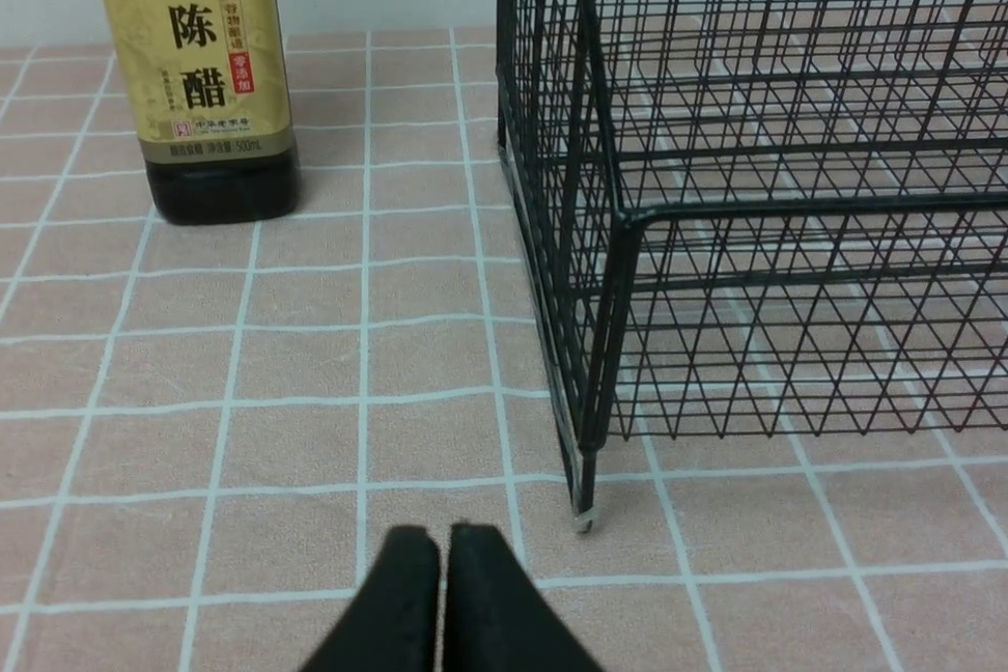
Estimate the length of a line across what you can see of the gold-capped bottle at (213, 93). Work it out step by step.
True span ≈ 5.8 cm
Edge pixels: (131, 104), (286, 84)
Apparent span = √((286 − 131)² + (104 − 84)²) = 156 px
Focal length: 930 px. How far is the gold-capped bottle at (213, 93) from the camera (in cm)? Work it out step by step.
Distance = focal length × true span / apparent span = 930 × 5.8 / 156 = 34.6 cm
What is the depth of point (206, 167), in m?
0.372
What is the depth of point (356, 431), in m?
0.296
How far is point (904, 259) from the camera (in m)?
0.367
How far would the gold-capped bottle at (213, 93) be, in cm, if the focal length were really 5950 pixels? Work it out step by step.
Distance = focal length × true span / apparent span = 5950 × 5.8 / 156 = 221.2 cm
